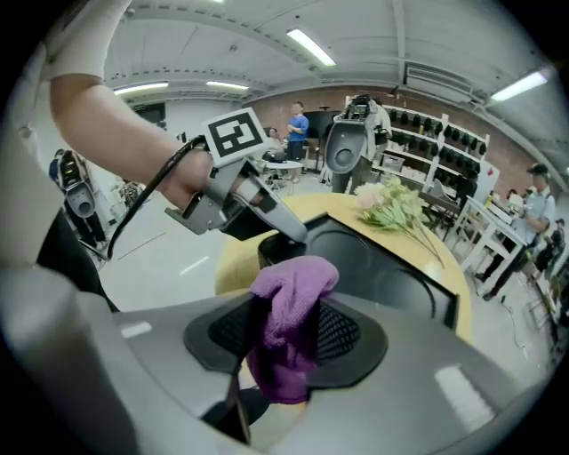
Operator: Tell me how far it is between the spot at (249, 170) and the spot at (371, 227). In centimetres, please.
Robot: 33.7 cm
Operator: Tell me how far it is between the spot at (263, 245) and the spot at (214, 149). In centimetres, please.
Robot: 13.7 cm
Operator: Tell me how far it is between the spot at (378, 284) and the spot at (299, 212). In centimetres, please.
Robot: 29.6 cm
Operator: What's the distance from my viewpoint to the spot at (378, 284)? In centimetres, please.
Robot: 13.7 cm
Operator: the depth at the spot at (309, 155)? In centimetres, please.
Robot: 384.1 cm
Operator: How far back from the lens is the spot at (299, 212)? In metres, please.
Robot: 0.403 m
